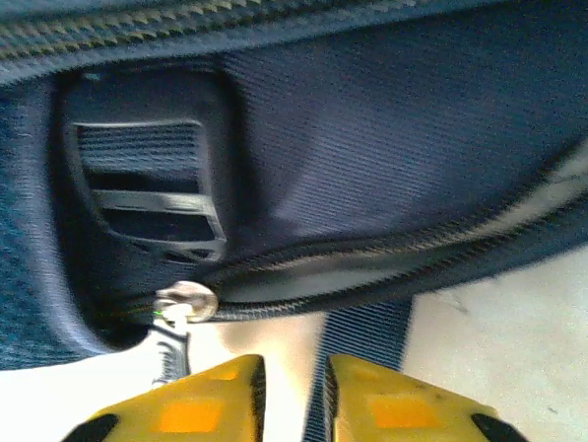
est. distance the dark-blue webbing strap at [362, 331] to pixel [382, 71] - 7.2 cm
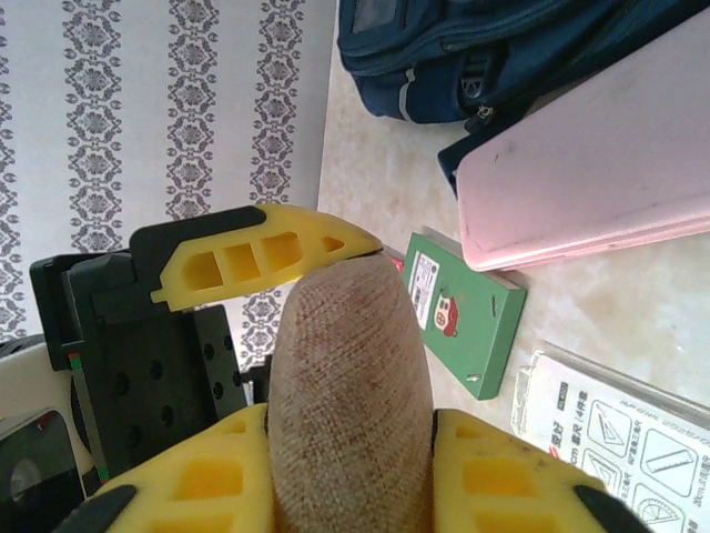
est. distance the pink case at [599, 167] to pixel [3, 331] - 80.4 cm
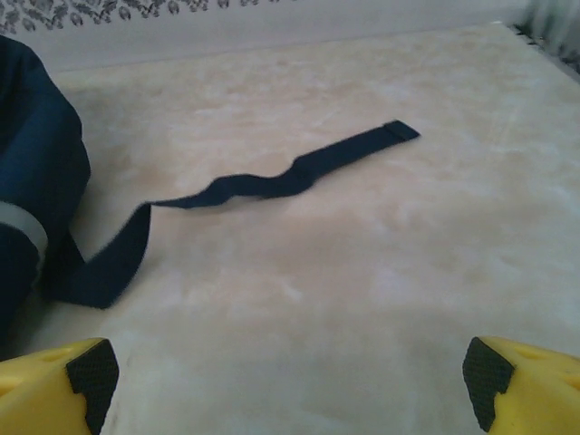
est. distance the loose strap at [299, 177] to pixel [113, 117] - 20.5 cm
